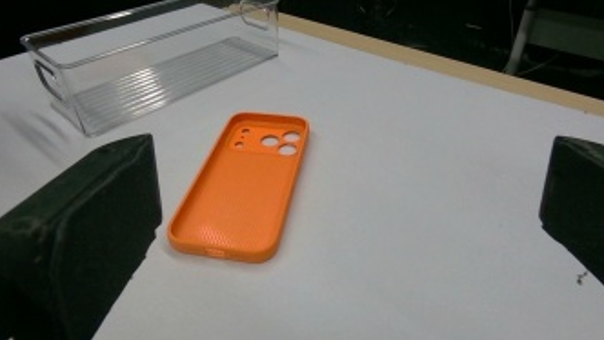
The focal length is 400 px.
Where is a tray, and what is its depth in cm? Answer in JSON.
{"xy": [120, 62], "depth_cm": 36.0}
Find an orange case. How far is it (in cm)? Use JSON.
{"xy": [228, 222], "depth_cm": 27.8}
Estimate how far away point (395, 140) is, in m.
0.36
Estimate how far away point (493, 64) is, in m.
1.87
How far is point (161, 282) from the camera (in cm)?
23.9
